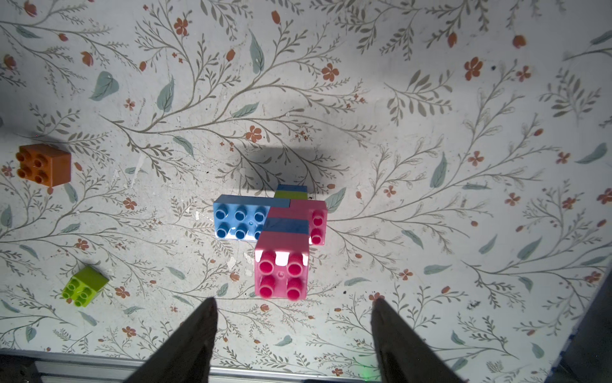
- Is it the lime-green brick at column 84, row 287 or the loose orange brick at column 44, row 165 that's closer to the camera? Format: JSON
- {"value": "loose orange brick"}
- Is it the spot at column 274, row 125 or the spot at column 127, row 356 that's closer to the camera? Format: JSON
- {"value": "spot at column 274, row 125"}
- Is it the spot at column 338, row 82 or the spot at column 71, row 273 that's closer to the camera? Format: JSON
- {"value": "spot at column 338, row 82"}
